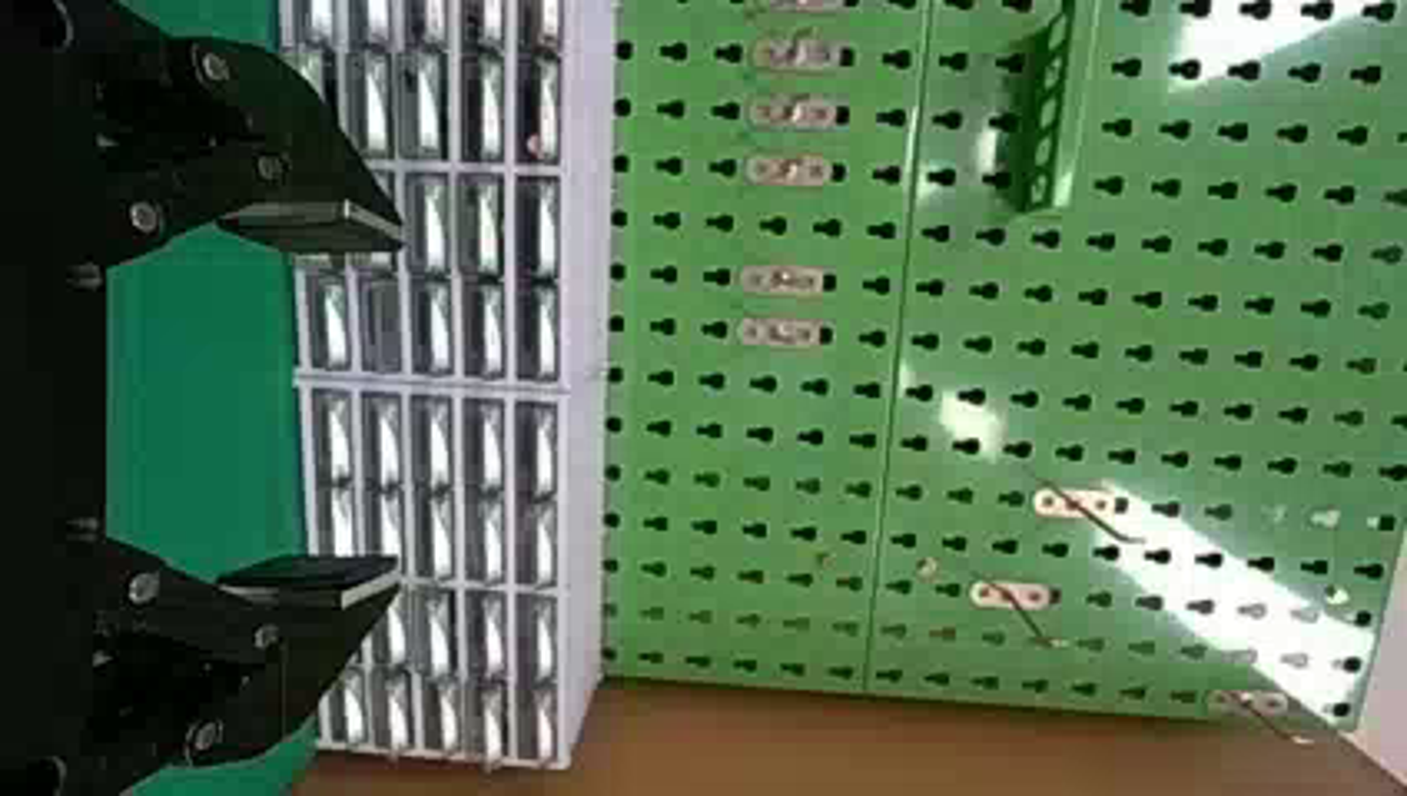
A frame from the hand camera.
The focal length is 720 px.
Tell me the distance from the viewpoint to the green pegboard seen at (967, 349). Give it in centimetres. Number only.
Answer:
73.7
